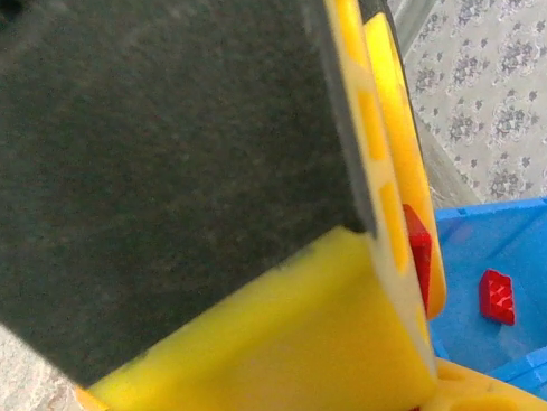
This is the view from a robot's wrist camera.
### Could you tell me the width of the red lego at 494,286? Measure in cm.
Measured across, the red lego at 494,286 comes to 3.8 cm.

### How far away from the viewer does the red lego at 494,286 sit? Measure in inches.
The estimated depth of the red lego at 494,286 from the camera is 19.7 in.

